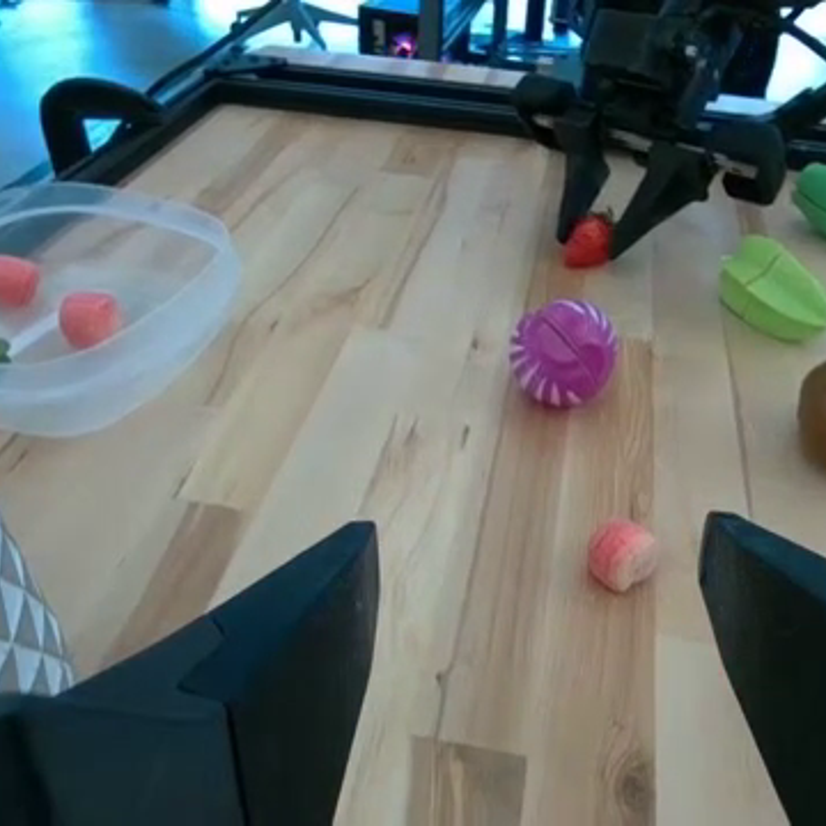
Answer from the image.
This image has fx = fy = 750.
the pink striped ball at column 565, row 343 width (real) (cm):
5.3
